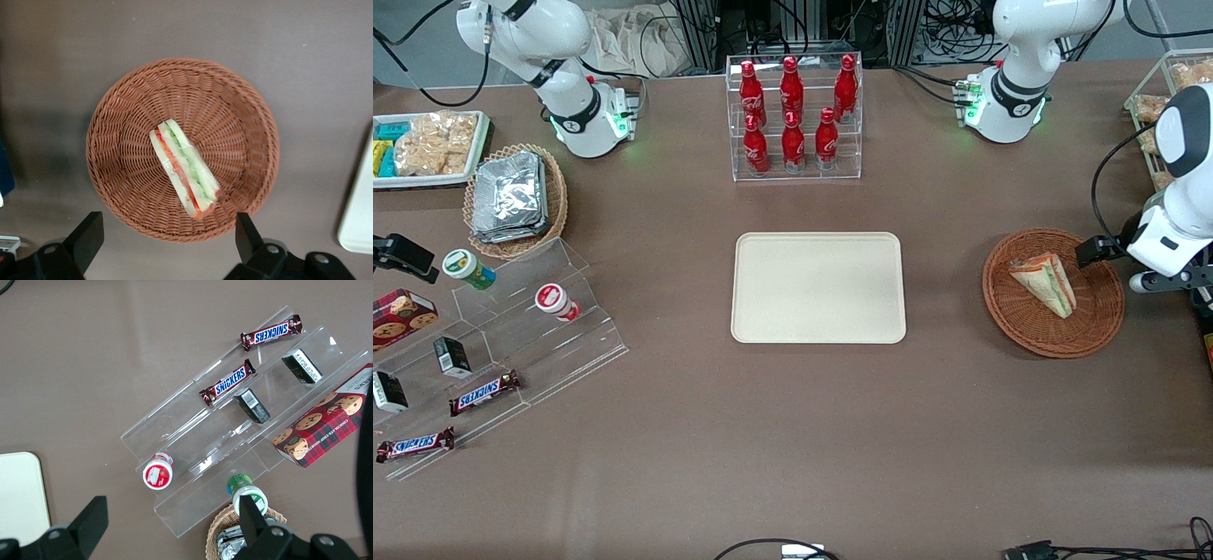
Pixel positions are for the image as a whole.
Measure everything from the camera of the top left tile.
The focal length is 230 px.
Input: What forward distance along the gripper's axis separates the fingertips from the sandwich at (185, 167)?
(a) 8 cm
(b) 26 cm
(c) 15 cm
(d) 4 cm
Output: c
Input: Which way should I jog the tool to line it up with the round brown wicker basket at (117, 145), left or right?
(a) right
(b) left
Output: b
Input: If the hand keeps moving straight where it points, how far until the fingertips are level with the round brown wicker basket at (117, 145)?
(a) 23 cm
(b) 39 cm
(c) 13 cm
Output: a
